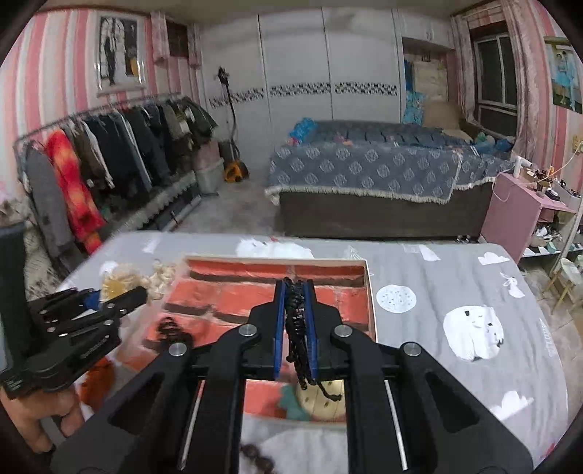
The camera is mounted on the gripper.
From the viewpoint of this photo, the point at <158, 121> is 1.6 metres away.
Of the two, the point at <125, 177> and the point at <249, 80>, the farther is the point at <249, 80>.
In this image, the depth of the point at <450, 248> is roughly 0.4 metres.
